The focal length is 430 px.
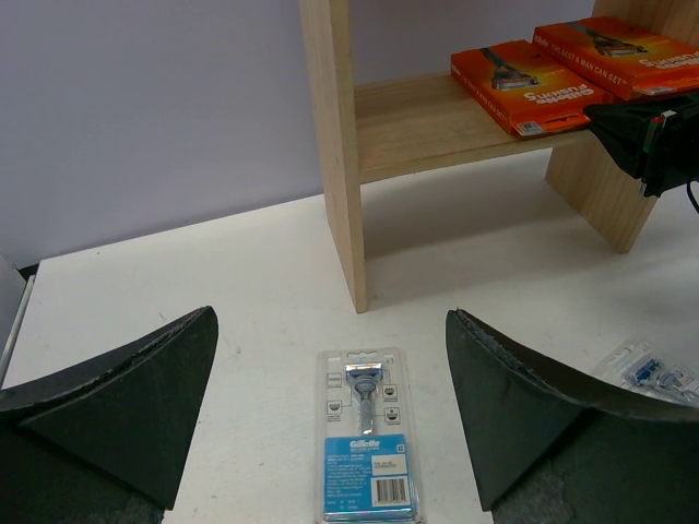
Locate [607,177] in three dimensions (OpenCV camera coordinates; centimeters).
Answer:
(36.5, -12.6, 59.5)

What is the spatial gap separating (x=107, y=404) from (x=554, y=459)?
3.24 inches

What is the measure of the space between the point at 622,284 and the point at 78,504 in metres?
0.637

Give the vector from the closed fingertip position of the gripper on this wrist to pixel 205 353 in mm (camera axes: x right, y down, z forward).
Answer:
(-40, 10, -12)

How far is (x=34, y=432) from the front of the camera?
0.208 feet

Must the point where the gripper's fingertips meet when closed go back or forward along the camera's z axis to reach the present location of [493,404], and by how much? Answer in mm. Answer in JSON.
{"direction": "back", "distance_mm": 47}

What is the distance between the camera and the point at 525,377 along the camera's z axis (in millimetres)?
87

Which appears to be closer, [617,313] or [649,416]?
[649,416]

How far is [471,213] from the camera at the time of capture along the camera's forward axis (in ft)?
2.246

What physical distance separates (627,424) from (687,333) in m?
0.582

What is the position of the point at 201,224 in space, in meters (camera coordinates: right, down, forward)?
(-0.241, -0.071, 0.710)

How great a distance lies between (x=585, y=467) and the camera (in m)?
0.062

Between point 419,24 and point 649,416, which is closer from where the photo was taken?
point 649,416

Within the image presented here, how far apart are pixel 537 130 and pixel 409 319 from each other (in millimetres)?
262

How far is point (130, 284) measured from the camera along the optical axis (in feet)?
2.053

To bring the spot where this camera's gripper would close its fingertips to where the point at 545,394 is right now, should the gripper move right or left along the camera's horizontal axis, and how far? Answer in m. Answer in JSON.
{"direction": "right", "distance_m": 0.041}

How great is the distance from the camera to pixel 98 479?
0.080 metres

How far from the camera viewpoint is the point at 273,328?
553 mm

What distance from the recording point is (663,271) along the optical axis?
0.571 metres

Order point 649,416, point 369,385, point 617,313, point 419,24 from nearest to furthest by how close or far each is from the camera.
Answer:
point 649,416 → point 369,385 → point 617,313 → point 419,24

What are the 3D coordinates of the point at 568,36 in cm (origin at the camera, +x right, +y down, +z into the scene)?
(25.7, -26.8, 49.3)

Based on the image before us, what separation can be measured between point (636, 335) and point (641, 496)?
54.6cm

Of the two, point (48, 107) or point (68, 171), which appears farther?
point (68, 171)

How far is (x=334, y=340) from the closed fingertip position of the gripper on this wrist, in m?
0.391

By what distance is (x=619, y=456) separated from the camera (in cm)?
5.5

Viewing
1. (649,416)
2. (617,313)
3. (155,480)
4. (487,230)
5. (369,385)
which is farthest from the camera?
(487,230)

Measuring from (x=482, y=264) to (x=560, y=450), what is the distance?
22.03 inches
